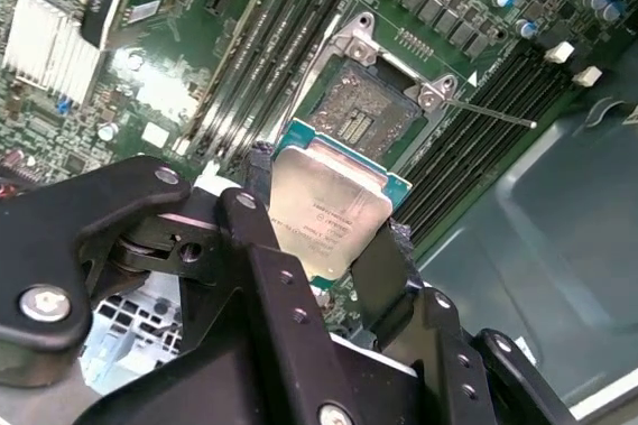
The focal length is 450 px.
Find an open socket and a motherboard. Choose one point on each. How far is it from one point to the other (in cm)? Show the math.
Open socket: at (369, 98), depth ≈ 24.1 cm
Motherboard: at (159, 98), depth ≈ 25.1 cm
Difference across the image ≈ 11.7 cm
Depth difference = 25.1 - 24.1 = 1.0 cm
Distance = √(difference across the image² + depth difference²) = √(11.7² + 1.0²) = 11.7 cm
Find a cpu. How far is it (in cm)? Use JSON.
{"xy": [329, 212], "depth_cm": 14.7}
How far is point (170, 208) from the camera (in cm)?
10.0
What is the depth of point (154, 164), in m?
0.105
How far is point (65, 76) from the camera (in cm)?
23.9
